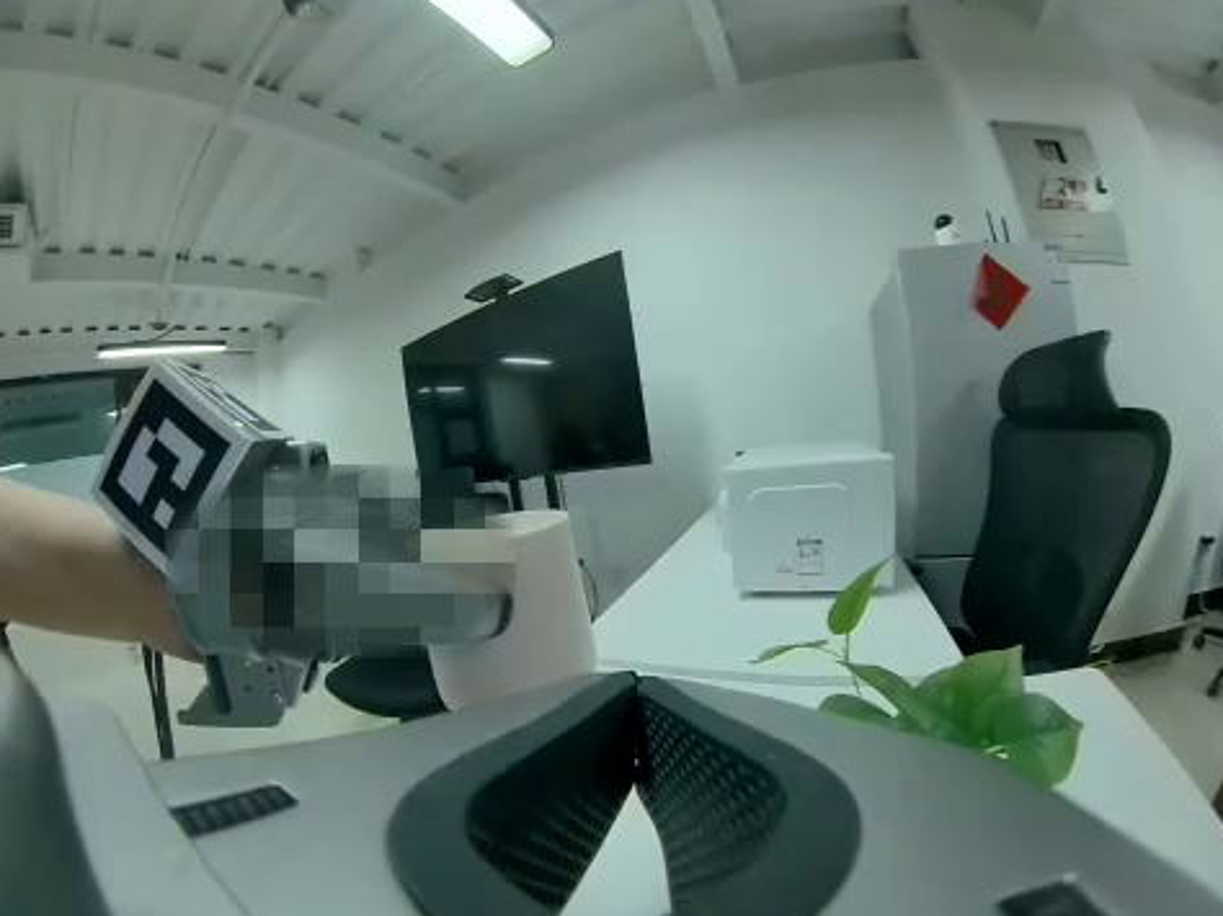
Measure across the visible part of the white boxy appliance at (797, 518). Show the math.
True size: about 30.7 cm
Edge pixels: (721, 518), (894, 518)
Apparent size = 894 - 721 = 173 px
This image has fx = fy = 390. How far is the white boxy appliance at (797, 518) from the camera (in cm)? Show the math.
Depth = focal length * true size / apparent size = 390 * 30.7 / 173 = 69.2 cm
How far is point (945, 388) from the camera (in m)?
0.826
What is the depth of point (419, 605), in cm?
12.2
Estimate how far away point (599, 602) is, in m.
1.922
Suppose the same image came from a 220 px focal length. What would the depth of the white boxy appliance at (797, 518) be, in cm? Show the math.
Depth = focal length * true size / apparent size = 220 * 30.7 / 173 = 39.0 cm
